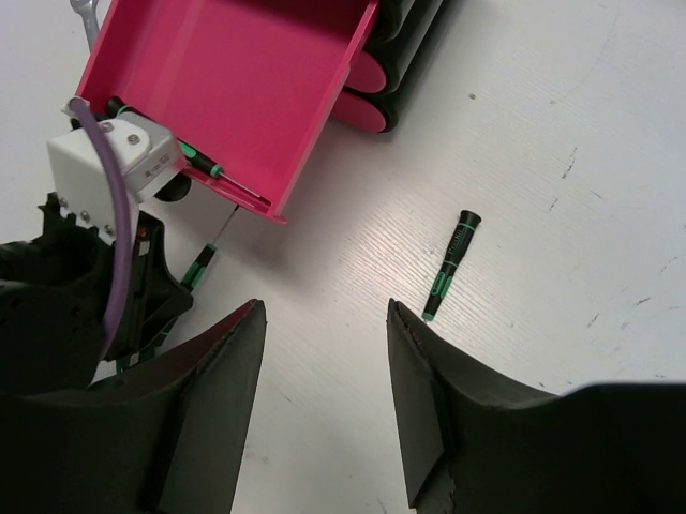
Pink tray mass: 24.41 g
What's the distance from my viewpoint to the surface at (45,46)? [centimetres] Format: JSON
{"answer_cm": 46.6}

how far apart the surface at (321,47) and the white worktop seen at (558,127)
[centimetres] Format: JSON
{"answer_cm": 23.8}

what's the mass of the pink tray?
The pink tray's mass is 24.41 g.

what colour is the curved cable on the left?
The curved cable is purple.

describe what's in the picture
Black gripper fingers hang over a pale tabletop with a pink tray, some black and green screwdrivers, a few dark rolls with pink ends and another robot's gripper on the left.

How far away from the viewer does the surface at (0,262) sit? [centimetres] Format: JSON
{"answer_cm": 20.9}

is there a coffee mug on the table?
No, there's no coffee mug in view.

